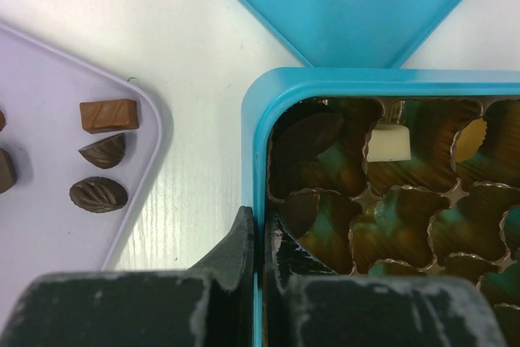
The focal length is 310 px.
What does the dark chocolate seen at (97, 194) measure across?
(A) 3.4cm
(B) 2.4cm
B

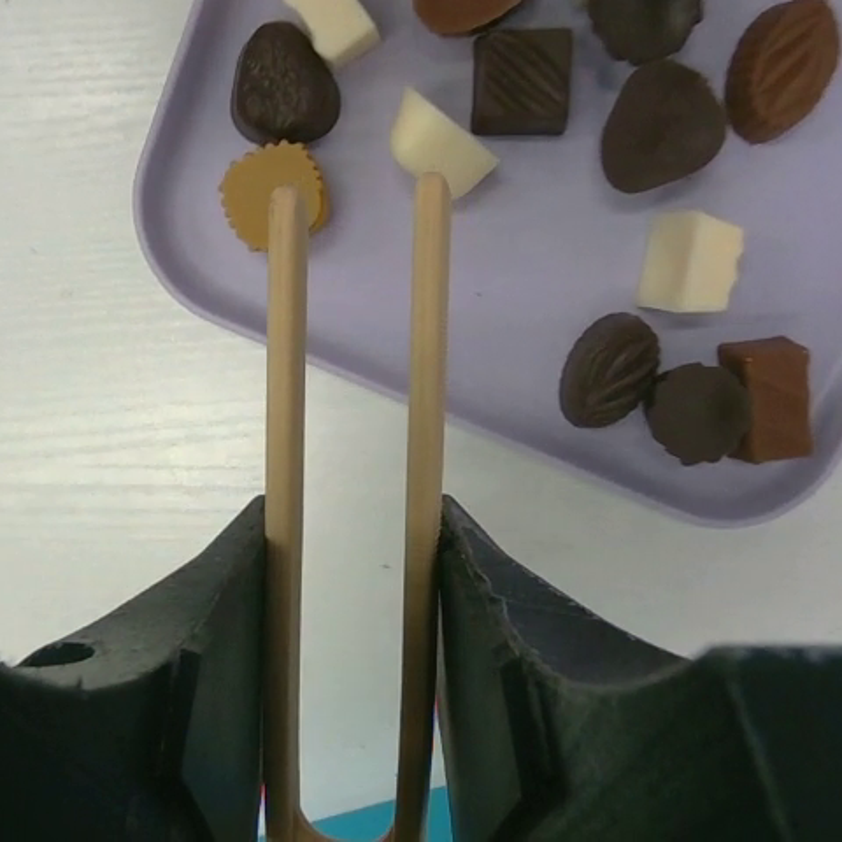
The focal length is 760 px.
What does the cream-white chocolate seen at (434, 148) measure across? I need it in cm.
1.6cm.

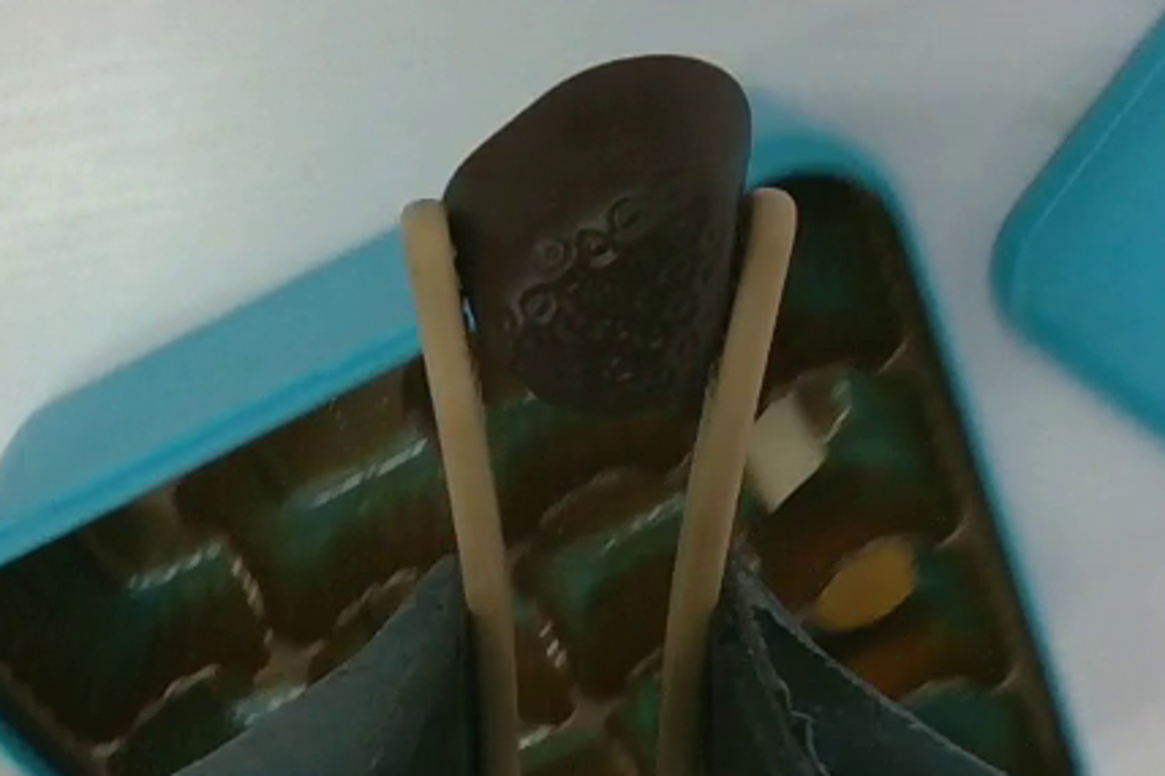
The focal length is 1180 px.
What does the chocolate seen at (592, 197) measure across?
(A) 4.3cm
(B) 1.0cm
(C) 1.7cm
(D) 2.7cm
D

